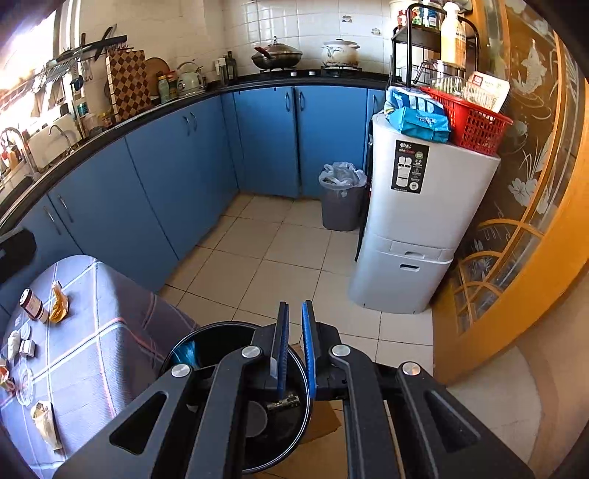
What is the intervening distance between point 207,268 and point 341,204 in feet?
2.45

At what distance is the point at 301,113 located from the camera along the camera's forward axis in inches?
41.04

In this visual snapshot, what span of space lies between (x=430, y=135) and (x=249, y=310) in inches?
34.63

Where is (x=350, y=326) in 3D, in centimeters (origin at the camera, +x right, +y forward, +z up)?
(22.1, 83.5, -29.6)

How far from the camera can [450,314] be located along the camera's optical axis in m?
0.65

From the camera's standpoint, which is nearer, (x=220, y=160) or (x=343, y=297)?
(x=343, y=297)

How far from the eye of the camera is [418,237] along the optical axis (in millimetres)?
594

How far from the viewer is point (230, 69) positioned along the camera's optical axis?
124.2 cm

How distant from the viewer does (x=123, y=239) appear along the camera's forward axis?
0.71 meters

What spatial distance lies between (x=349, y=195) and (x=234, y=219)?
0.72 m

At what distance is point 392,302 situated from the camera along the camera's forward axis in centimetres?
81.8

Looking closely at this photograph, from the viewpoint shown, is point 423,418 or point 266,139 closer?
point 423,418

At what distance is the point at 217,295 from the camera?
0.98 metres

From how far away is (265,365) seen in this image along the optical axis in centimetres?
7.5

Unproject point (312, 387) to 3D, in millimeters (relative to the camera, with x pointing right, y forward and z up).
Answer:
(6, 66, -46)

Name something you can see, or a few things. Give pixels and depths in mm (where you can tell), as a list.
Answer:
- yellow wrapper (59, 301)
- brown jar (33, 304)
- red basket (468, 118)
- crumpled wrapper (44, 423)
- blue cabinets (176, 177): 929 mm
- white appliance (416, 228): 575 mm

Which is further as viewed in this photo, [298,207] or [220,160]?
[298,207]

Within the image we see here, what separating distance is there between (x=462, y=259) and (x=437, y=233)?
21.4 cm
